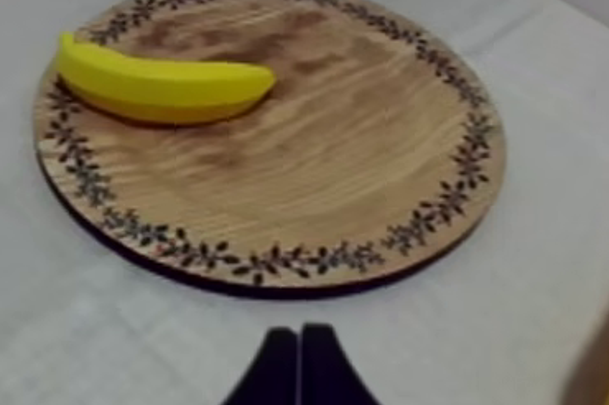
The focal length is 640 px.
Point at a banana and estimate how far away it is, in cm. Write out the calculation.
Pixel: (150, 91)
Edges: (156, 122), (166, 62)
Size in the image = sqrt((166 - 156)^2 + (122 - 62)^2) = 61 px
Physical size ≈ 3.6 cm
Depth = focal length * physical size / size in the image = 640 * 3.6 / 61 = 37.8 cm
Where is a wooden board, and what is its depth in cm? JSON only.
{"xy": [315, 193], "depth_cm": 35.8}
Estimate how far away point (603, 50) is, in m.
0.549
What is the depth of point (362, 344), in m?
0.301
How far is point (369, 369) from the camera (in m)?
0.292
